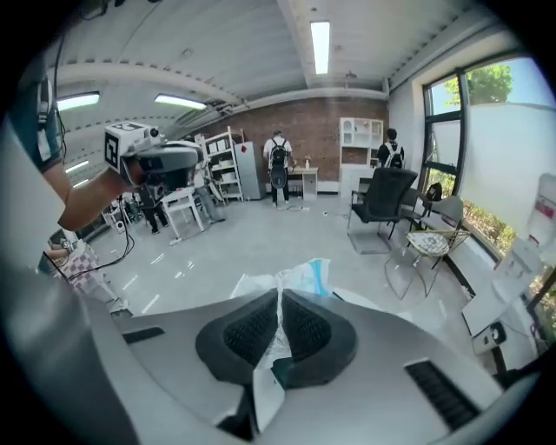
Query: farther from camera: the brick wall near 304,138 than the black office chair near 383,201?
A: No B: Yes
Result: B: Yes
Query: Guess how far the surface at 189,274 is from the lens.
A: 0.72 meters B: 1.56 meters
Result: B: 1.56 meters
Query: Tell me which of the surface at 301,188 and the surface at 196,214 sits nearer to the lens.
A: the surface at 301,188 B: the surface at 196,214
Result: B: the surface at 196,214
Query: Checking: how far is the surface at 399,192 from my camera right now?
A: 1.15 meters B: 0.60 meters
Result: A: 1.15 meters
Query: whether the surface at 186,247 is farther from the viewer than the surface at 307,165
A: No B: Yes
Result: A: No
Query: What's the depth to the surface at 227,116?
A: 1.16 meters B: 3.72 meters C: 2.08 meters
Result: B: 3.72 meters
Query: How far apart are the brick wall near 304,138 and the black office chair near 383,201 in real space, point to point?
A: 3.37 meters B: 5.39 meters
Result: A: 3.37 meters
Query: What is the true 3D distance from the surface at 227,116 to the surface at 196,214?
A: 2.12 meters B: 3.87 meters C: 1.16 meters
Result: B: 3.87 meters
